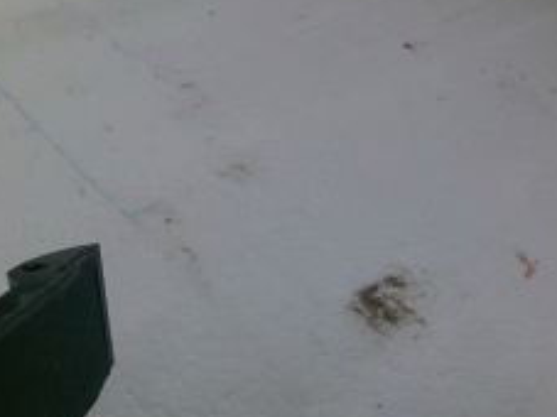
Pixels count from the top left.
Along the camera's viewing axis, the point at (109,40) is 0.251 m out.
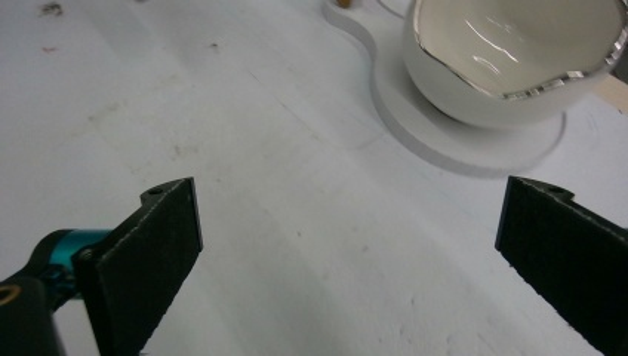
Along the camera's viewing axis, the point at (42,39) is 0.278 m out.
